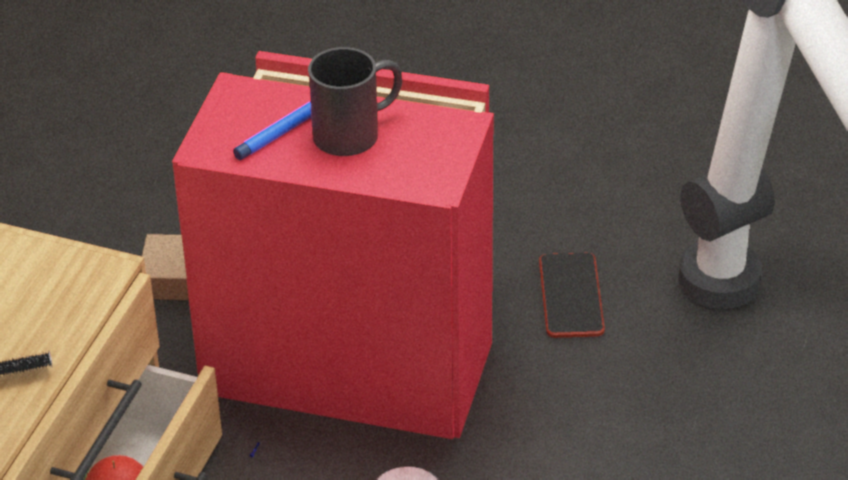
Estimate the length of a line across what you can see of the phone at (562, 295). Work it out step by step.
True size ≈ 7.0 cm
Edges: (543, 298), (599, 292)
Size in the image = √((599 − 543)² + (298 − 292)²) = 56 px
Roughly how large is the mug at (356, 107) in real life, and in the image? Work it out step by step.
True size ≈ 11.3 cm
Edges: (353, 48), (360, 153)
Size in the image = √((360 − 353)² + (153 − 48)²) = 105 px
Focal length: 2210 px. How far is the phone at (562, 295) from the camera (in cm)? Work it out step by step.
Depth = focal length × true size / size in the image = 2210 × 7.0 / 56 = 276.2 cm
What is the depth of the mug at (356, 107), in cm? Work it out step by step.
Depth = focal length × true size / size in the image = 2210 × 11.3 / 105 = 237.8 cm
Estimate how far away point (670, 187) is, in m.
2.89
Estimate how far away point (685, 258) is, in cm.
273.4
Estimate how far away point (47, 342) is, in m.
2.33
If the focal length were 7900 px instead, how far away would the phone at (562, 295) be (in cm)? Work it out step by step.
Depth = focal length × true size / size in the image = 7900 × 7.0 / 56 = 987.5 cm
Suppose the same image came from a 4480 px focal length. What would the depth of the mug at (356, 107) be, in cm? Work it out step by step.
Depth = focal length × true size / size in the image = 4480 × 11.3 / 105 = 482.1 cm
